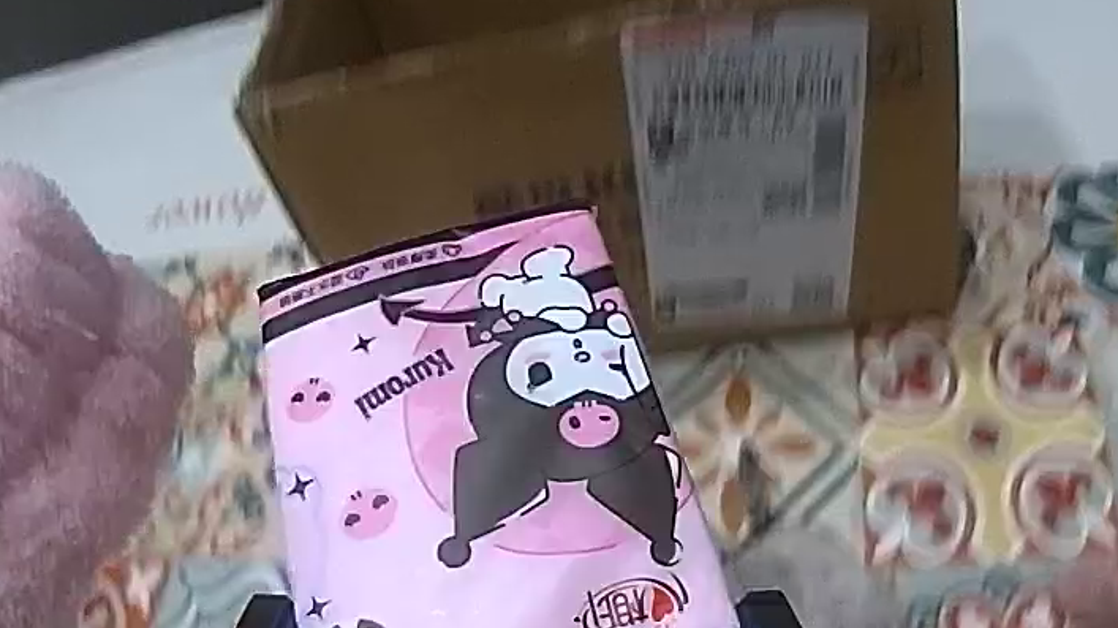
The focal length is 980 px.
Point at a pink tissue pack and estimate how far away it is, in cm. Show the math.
Location: (503, 563)
Endpoints: (287, 548), (671, 437)
Span in the image = √((671 − 287)² + (548 − 437)²) = 400 px
Real span ≈ 4.7 cm
Distance = focal length × real span ÷ span in the image = 980 × 4.7 ÷ 400 = 11.5 cm
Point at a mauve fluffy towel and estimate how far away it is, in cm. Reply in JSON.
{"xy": [11, 356], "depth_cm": 13.2}
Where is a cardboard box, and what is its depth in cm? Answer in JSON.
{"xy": [434, 78], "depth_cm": 28.4}
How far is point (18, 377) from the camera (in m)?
0.13
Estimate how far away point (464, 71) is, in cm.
28.2
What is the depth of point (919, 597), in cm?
28.4
